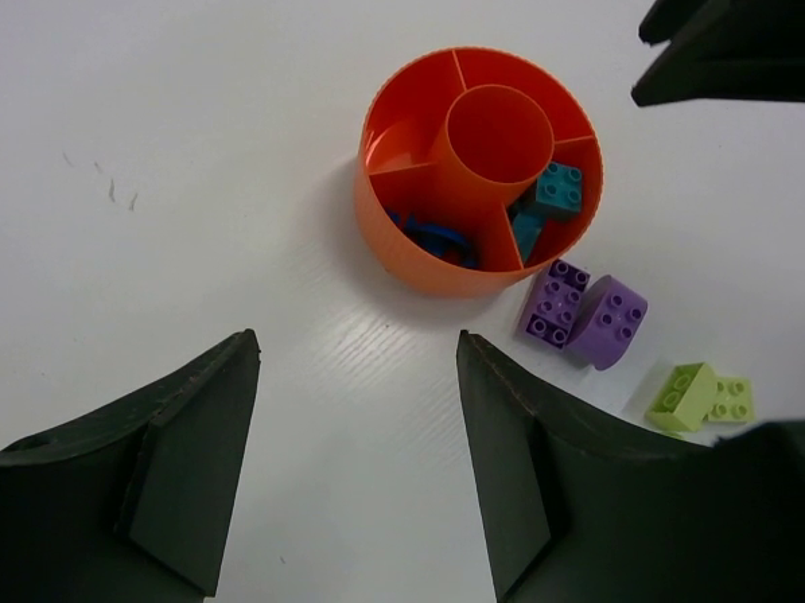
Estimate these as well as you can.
Making a two-panel strip of the blue brick at (555, 195) and the yellow-green brick at (684, 401) arranged as they are in the photo, which panel goes on the left, the yellow-green brick at (684, 401) or the blue brick at (555, 195)?
Answer:
The blue brick
Suppose a haze effect is added that grows stronger toward the top of the picture; which of the blue brick at (555, 195) or the yellow-green brick at (684, 401) looks hazier?
Answer:
The blue brick
If the yellow-green brick at (684, 401) drifted to the left in the image and the blue brick at (555, 195) didn't move, would the two get closer horizontally?
Answer:
Yes
